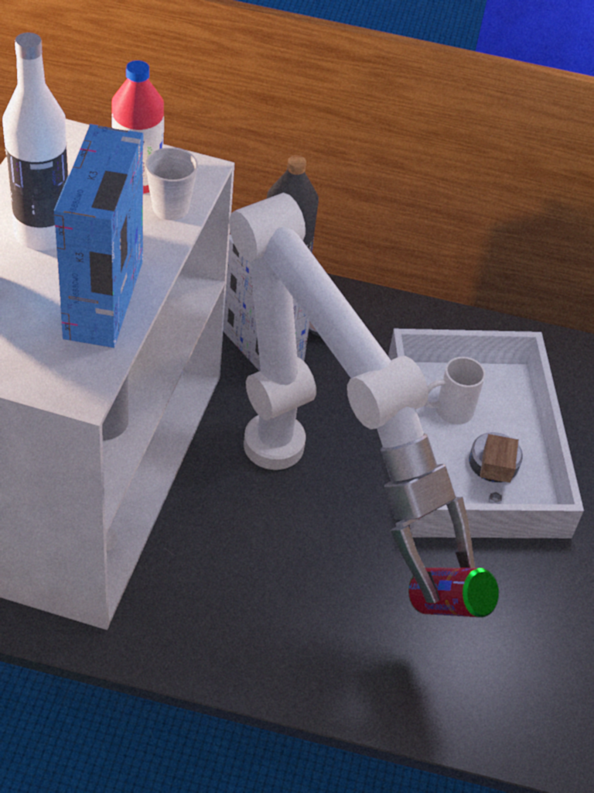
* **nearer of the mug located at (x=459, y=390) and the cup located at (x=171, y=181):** The cup.
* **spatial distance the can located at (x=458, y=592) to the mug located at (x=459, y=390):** 0.49 meters.
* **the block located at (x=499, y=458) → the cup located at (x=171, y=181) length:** 0.71 meters.
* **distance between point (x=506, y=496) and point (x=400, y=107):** 0.75 meters.
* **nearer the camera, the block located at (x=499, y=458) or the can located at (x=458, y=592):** The can.
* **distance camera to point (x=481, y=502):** 2.13 meters.
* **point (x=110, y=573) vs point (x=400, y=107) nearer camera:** Point (x=110, y=573).
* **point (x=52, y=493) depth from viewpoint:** 1.70 meters.
